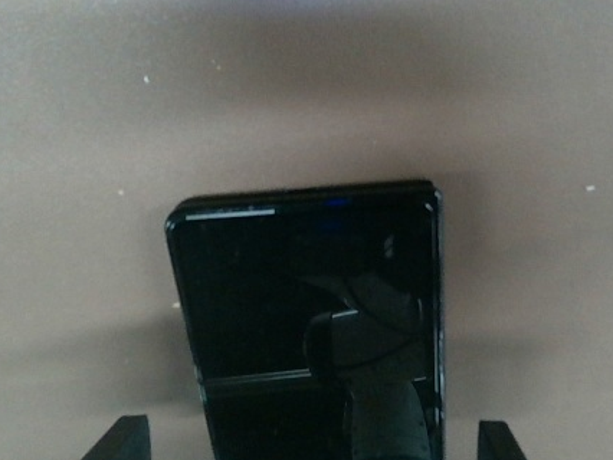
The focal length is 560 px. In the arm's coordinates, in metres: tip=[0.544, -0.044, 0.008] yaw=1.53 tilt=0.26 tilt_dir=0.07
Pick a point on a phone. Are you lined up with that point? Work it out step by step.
Phone: pixel (311, 374)
Where the gripper would land: (319, 423)
Error right in the picture ≈ -0.002 m
Error up in the picture ≈ 0.017 m
Picture right, in the arm's axes = (cos(yaw), sin(yaw)) = (cos(1.53), sin(1.53)) = (0.041, 0.999)
Picture up, in the arm's axes = (-sin(yaw), cos(yaw)) = (-0.999, 0.041)
Move = error right × picture right + error up × picture up = -0.002 × (0.041, 0.999) + 0.017 × (-0.999, 0.041) = (-0.017, -0.001) m
Goal = tip + move = (0.544, -0.044) + (-0.017, -0.001) = (0.527, -0.045) m
Length of the move = √((-0.017)² + (-0.001)²) = 0.017 m
Lined up (within 0.02 m)? 0.017 < 0.02, so yes
